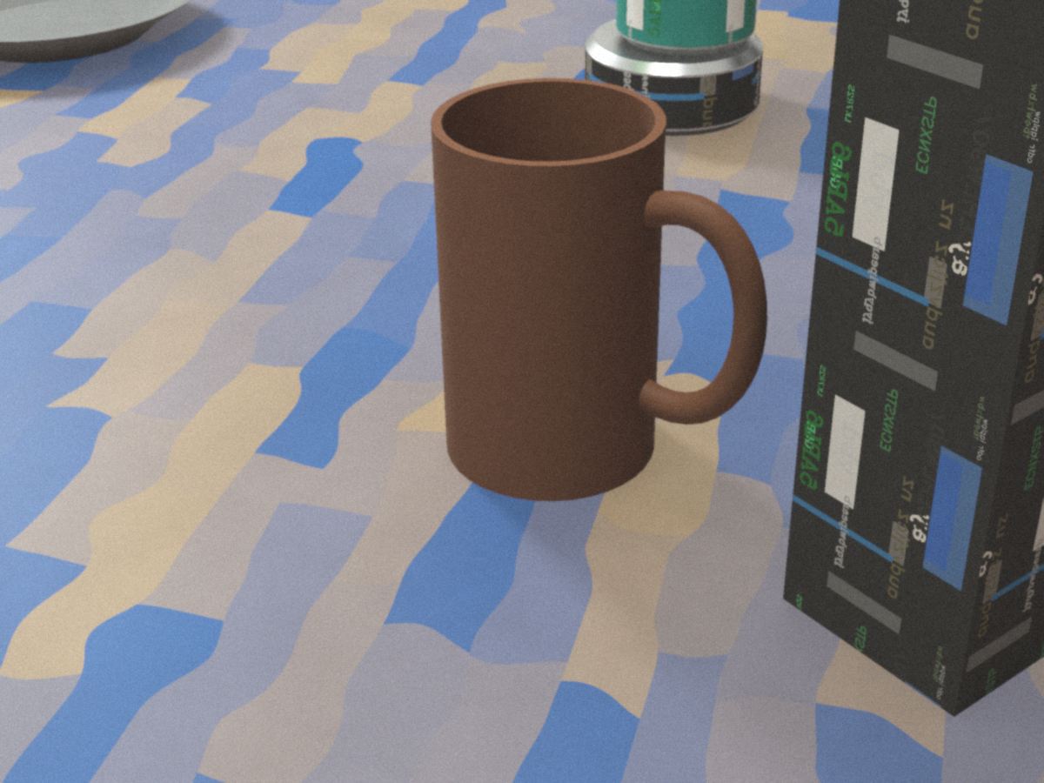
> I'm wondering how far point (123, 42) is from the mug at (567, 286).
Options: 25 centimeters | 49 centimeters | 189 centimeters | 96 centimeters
49 centimeters
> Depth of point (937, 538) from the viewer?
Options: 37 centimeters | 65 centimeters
37 centimeters
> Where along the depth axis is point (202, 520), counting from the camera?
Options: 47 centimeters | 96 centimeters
47 centimeters
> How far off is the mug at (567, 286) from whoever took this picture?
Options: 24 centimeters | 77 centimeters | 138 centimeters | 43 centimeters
43 centimeters
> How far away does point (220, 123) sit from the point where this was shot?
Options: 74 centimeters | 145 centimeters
74 centimeters
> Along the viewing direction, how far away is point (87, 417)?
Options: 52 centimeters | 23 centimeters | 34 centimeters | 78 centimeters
52 centimeters
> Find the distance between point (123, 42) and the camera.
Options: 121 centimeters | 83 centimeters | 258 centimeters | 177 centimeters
83 centimeters
